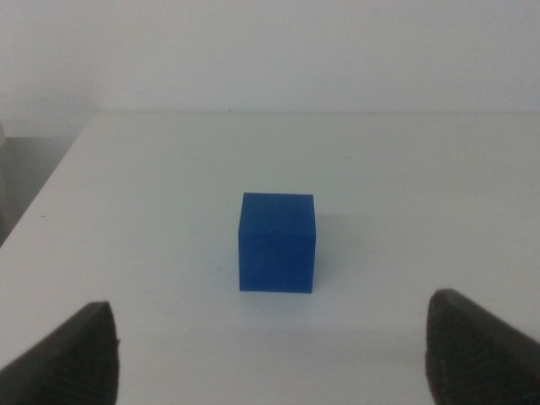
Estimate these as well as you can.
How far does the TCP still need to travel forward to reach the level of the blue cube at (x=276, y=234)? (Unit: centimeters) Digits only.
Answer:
19.4
